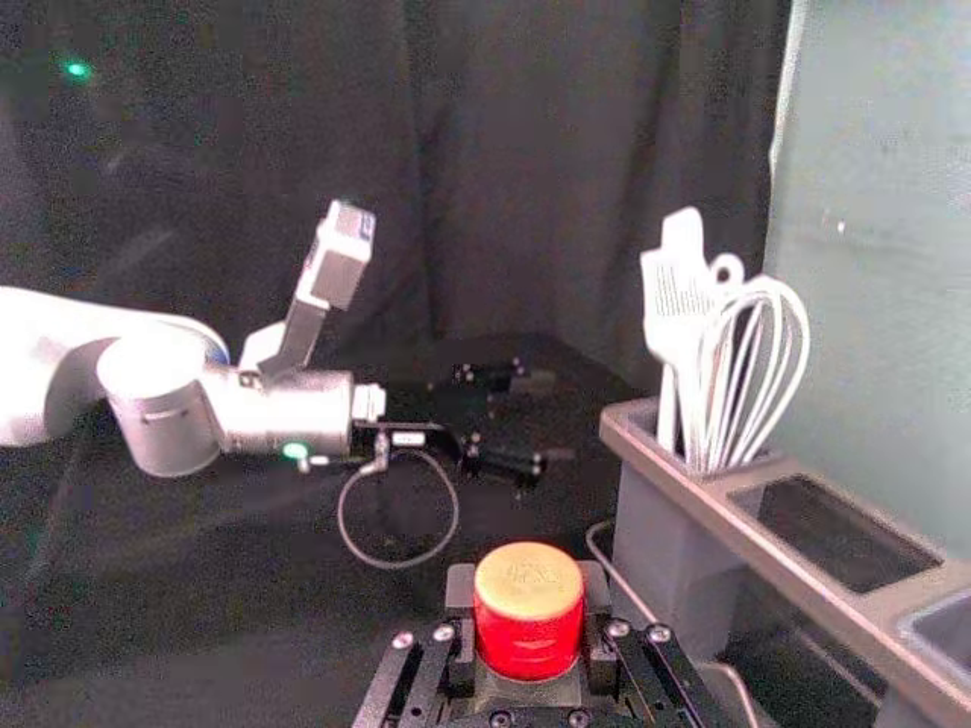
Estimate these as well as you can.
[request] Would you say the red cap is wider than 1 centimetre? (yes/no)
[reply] Yes
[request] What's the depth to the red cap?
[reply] 12.7 centimetres
